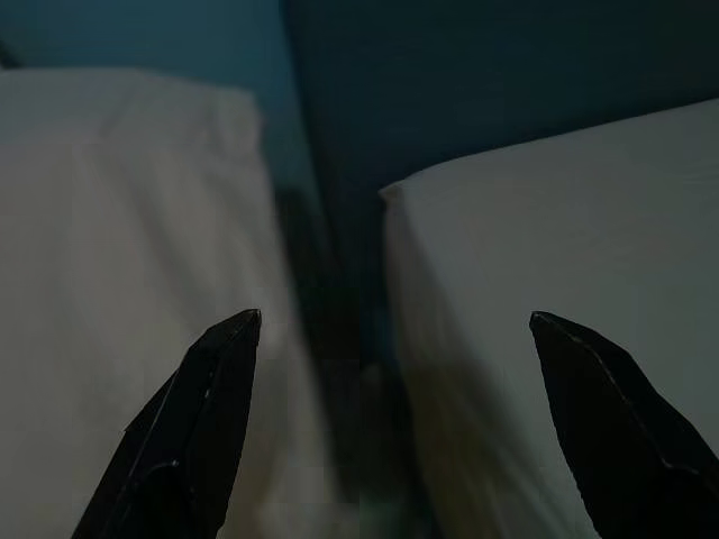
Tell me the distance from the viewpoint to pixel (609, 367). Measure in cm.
roughly 8.3 centimeters
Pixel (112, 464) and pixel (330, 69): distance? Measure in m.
roughly 0.353 meters
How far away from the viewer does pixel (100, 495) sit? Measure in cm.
roughly 6.6 centimeters
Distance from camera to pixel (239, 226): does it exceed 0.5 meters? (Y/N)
N
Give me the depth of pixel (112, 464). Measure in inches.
roughly 2.7 inches
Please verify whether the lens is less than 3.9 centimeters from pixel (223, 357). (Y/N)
N
